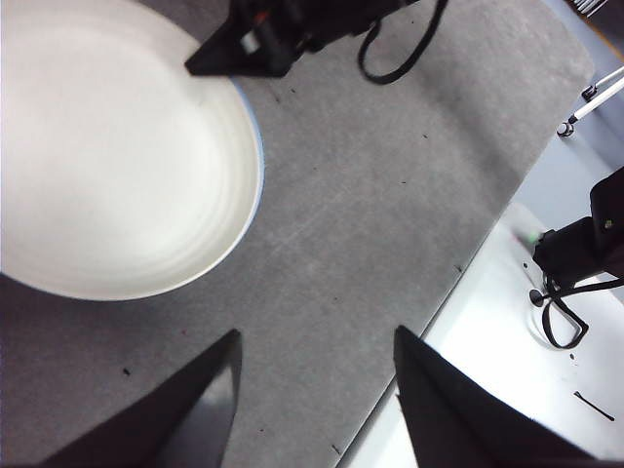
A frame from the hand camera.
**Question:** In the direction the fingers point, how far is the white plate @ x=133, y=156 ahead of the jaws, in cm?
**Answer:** 18.7 cm.

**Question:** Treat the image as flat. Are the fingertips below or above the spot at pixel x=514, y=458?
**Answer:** Above.

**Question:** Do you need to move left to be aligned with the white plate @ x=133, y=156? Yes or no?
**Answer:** Yes.

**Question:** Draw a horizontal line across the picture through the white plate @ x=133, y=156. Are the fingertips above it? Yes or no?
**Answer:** No.

